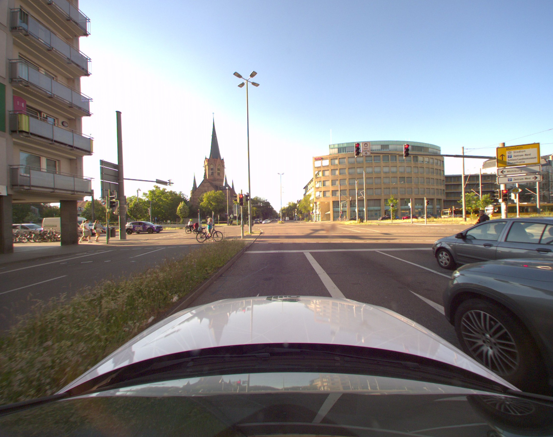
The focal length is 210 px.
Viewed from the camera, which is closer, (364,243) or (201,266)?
(201,266)

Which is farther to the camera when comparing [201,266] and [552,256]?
[201,266]

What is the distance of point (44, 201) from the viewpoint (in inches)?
569

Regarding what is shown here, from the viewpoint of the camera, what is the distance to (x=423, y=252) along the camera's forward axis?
27.8 ft

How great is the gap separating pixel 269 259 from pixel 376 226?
20.1 meters

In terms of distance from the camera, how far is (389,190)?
221 feet

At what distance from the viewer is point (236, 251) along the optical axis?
8661 mm

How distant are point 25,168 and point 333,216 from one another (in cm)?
6662

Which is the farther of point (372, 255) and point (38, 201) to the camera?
point (38, 201)

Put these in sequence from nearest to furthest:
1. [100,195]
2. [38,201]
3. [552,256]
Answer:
[552,256] → [38,201] → [100,195]

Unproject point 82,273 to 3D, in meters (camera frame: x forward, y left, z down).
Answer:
(6.46, 6.16, 1.73)

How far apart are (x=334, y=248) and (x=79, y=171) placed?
18.3 meters

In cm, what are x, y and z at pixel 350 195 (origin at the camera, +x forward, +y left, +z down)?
(6800, -2317, -716)

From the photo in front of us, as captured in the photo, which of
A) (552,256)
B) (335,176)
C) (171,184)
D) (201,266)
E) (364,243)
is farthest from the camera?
(335,176)

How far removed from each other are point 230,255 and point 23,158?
15.1 m

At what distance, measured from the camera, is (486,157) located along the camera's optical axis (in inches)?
556

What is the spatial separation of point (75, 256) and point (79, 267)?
13.3ft

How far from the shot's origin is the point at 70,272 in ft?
22.0

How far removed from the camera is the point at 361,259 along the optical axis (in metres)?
7.24

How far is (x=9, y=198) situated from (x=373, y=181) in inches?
2852

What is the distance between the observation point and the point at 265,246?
10.7m

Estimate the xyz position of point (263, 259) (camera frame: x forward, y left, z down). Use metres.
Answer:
(7.49, 0.61, 1.52)

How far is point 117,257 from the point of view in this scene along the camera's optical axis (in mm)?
9178
